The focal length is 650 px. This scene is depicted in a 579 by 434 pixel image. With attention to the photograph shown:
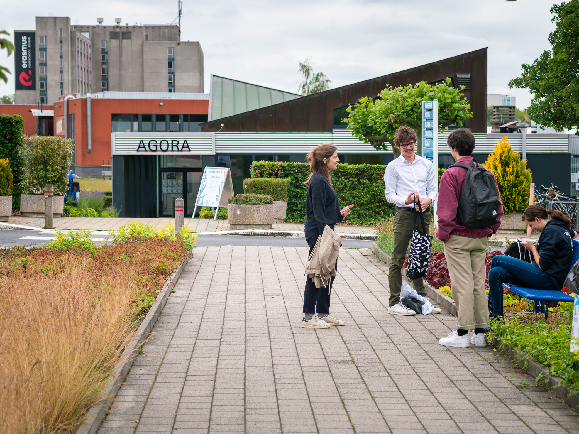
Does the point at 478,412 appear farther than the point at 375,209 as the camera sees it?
No

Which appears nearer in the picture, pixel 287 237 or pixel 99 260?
pixel 99 260

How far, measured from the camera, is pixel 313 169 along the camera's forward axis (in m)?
6.67

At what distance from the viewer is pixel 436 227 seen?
11.8 metres

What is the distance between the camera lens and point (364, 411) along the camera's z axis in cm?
437

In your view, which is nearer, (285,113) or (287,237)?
(287,237)

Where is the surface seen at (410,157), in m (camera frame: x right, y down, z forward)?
(1.36, -0.66, 7.28)

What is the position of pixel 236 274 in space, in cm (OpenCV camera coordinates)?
(-83, 90, 1029)

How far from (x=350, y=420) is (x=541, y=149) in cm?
2666

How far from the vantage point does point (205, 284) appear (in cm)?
934

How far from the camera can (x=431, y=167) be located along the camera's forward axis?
287 inches

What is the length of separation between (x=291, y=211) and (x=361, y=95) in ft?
23.9

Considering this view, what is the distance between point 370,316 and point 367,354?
1592 millimetres

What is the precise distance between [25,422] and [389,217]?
18114mm

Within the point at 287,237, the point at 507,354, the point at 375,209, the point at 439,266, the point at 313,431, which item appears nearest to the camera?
the point at 313,431

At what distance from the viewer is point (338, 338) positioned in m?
6.33

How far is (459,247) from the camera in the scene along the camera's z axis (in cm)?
580

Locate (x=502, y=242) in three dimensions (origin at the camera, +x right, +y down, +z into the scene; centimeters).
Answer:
(550, 65, 1681)

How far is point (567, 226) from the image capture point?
5934 millimetres

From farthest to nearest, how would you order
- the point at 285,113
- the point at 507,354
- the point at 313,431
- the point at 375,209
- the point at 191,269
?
the point at 285,113 → the point at 375,209 → the point at 191,269 → the point at 507,354 → the point at 313,431

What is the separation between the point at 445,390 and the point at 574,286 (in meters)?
1.20

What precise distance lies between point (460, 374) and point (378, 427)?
4.51ft

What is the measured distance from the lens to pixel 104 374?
14.8 ft
